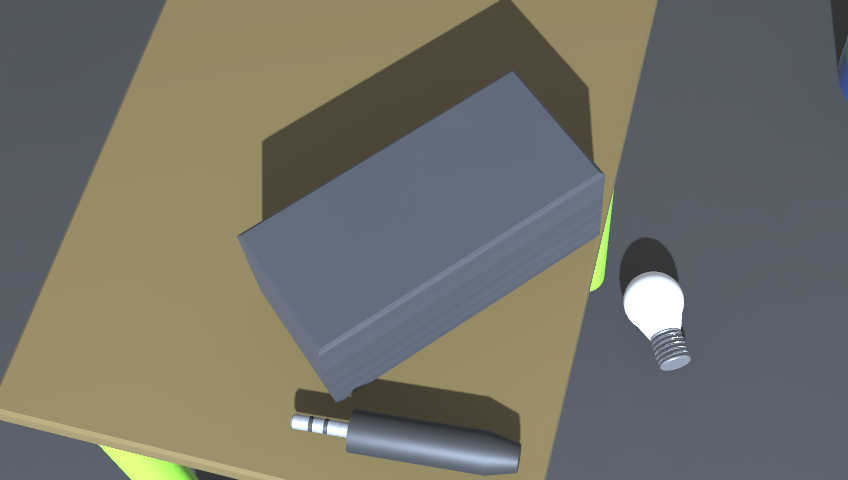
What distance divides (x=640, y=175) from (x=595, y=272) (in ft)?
0.185

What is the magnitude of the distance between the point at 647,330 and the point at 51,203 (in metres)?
0.246

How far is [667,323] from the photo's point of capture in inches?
18.83

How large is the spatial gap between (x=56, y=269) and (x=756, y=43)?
13.06 inches

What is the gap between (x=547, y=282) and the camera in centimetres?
31.8

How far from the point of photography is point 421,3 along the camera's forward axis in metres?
0.358

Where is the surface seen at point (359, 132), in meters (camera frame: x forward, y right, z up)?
(0.341, -0.017, 0.028)

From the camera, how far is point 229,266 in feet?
1.071

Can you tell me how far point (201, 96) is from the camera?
1.148ft

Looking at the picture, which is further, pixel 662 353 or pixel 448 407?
pixel 662 353

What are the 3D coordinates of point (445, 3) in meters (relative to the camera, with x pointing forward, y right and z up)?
(0.358, 0.006, 0.064)

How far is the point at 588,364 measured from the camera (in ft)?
1.614

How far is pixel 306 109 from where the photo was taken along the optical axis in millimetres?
346

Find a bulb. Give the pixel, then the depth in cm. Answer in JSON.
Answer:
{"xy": [658, 316], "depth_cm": 47.9}

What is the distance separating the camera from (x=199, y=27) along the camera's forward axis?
36.0 cm

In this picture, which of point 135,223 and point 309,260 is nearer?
point 309,260

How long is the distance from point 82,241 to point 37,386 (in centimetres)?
3.9

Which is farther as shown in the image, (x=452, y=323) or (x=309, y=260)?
(x=452, y=323)
